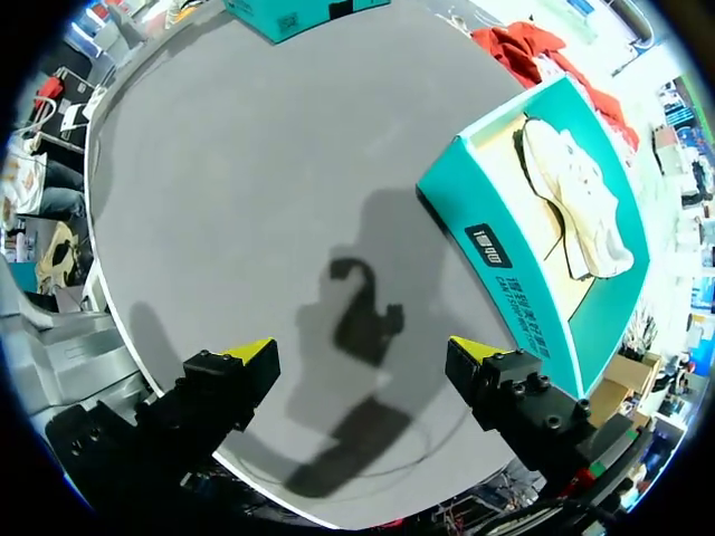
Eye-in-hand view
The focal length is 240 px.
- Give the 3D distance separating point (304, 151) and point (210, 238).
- 18.6 cm
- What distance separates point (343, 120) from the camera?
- 29.9 cm
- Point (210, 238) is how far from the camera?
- 29.8 cm
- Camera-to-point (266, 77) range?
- 29.8 cm
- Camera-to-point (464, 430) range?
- 30.2 cm
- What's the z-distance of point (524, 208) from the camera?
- 29.4 cm
